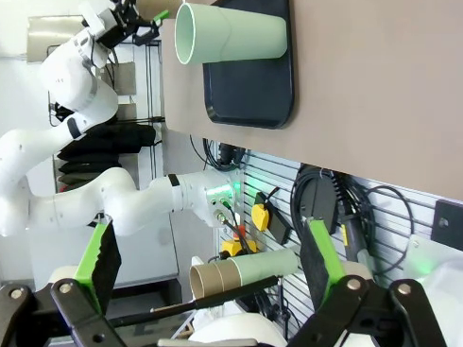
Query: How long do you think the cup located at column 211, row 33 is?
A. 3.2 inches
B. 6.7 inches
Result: B
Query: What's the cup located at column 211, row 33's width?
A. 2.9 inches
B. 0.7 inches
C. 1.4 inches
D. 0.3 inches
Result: A
